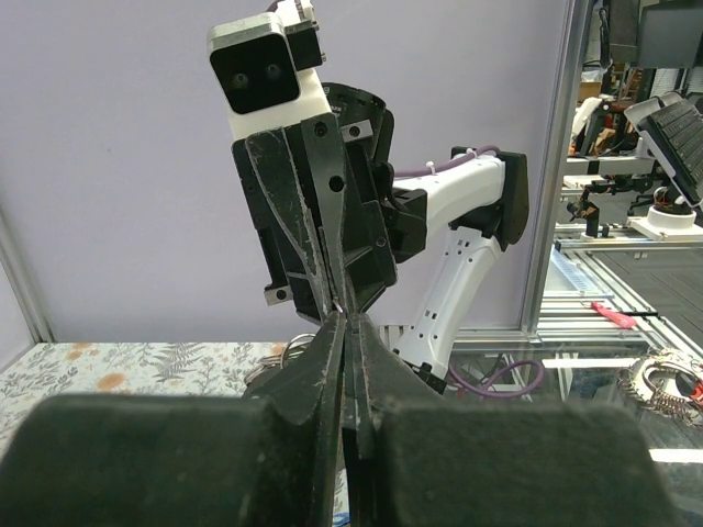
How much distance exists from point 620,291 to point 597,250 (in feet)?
0.83

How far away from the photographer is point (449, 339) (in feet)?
1.76

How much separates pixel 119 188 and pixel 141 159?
0.245 feet

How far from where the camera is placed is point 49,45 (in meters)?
0.69

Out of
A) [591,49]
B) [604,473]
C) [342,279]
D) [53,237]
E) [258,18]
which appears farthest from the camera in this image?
[53,237]

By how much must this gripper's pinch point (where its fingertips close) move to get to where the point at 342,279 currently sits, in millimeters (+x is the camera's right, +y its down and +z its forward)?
(-1, -14, 31)

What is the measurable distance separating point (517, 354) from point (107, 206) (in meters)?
0.83

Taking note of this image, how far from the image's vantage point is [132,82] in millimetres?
707

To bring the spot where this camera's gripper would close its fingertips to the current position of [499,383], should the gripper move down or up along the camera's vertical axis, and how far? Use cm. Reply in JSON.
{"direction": "down", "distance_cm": 17.8}

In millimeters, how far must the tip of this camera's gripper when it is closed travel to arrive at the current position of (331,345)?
41

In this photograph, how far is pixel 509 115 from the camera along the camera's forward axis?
2.303 ft

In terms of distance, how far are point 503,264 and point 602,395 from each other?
277 millimetres

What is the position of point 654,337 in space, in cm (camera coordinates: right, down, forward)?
(58.7, 13.4, 82.6)

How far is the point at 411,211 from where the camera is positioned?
14.64 inches

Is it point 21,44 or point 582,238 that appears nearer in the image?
point 21,44

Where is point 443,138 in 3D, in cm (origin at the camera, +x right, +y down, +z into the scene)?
(15.1, -22.2, 72.4)

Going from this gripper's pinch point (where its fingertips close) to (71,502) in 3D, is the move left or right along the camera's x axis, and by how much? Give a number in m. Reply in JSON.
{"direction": "left", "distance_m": 0.016}

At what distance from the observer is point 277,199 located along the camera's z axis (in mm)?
212

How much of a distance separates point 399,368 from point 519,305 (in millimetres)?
823

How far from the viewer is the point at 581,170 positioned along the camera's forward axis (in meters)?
0.82

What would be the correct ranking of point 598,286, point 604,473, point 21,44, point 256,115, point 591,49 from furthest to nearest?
point 598,286, point 21,44, point 591,49, point 256,115, point 604,473

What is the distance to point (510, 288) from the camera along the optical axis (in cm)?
83.6

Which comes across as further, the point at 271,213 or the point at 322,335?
the point at 271,213

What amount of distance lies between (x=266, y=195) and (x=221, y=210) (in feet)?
2.03

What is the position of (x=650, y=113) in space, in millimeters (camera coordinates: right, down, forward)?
(444, -233, 632)

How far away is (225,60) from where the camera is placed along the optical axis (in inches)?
8.57

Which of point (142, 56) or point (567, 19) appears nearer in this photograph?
point (567, 19)
